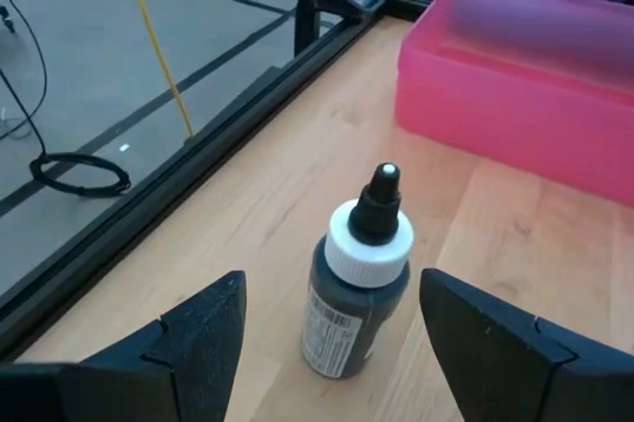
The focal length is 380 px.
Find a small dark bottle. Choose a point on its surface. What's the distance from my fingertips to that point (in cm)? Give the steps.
Where the fingertips would meet: pixel (331, 283), depth ≈ 11.0 cm
Small dark bottle: pixel (359, 265), depth ≈ 11.6 cm
Forward = object depth - fingertip depth = 11.6 - 11.0 = 0.6 cm
Right of the fingertips ≈ 0.9 cm
Down from the fingertips ≈ -0.4 cm
Total distance = √(forward² + right² + down²) = √(0.6² + 0.9² + (-0.4)²) = 1.2 cm
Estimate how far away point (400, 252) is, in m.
0.116
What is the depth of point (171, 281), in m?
0.206
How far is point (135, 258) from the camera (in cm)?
21.3
